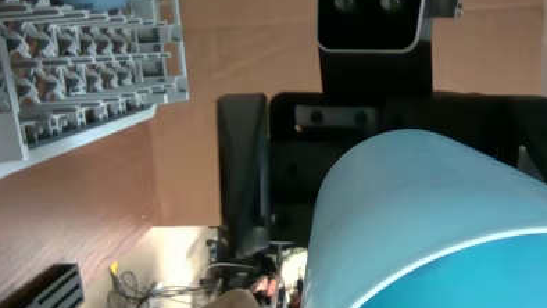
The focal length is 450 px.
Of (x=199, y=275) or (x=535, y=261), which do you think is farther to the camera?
(x=199, y=275)

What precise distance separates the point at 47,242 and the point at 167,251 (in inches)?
118.21

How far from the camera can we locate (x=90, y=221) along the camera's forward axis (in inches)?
28.29

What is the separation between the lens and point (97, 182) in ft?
2.436

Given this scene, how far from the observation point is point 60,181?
0.648 m

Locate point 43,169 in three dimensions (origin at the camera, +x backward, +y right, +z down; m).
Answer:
(-0.611, -0.302, 0.022)

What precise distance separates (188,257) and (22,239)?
3.099 metres

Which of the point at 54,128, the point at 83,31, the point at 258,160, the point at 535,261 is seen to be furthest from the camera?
the point at 83,31

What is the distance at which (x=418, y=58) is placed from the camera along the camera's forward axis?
0.617 feet

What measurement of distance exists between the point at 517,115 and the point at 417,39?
50 mm

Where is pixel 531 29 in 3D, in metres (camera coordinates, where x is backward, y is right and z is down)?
(-0.803, 0.471, -0.227)

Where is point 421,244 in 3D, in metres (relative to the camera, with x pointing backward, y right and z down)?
(-0.070, 0.024, 0.015)

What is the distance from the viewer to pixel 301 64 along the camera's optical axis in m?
0.886

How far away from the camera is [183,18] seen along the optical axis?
0.895 m

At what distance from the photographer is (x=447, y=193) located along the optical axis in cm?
8.7

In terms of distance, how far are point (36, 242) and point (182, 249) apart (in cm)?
305.1

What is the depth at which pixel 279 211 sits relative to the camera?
204mm

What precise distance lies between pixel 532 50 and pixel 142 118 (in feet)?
2.403

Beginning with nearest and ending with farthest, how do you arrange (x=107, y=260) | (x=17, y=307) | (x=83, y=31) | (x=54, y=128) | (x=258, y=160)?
(x=258, y=160), (x=17, y=307), (x=54, y=128), (x=83, y=31), (x=107, y=260)

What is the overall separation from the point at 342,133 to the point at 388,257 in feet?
0.443

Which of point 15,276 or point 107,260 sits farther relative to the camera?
point 107,260

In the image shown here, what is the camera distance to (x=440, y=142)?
0.457 feet

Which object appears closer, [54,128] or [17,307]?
[17,307]
